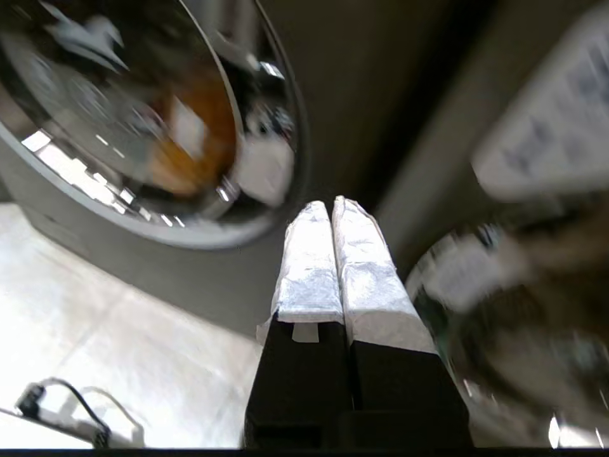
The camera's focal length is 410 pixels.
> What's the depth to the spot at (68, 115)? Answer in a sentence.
The spot at (68, 115) sits about 61.5 centimetres away.
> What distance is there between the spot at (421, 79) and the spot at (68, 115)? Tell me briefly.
Approximately 52.4 centimetres.
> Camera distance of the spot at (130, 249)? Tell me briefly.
87.0 centimetres from the camera.
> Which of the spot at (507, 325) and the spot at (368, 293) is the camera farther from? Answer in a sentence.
I'd go with the spot at (507, 325).
